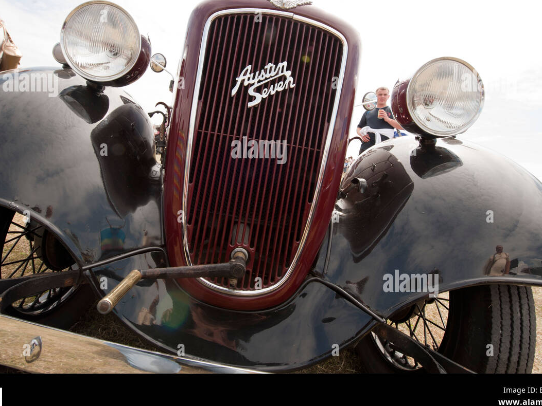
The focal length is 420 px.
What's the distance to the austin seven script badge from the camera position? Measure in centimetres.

85.7 centimeters.

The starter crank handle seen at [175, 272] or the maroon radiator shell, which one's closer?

The starter crank handle.

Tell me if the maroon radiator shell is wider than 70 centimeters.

No

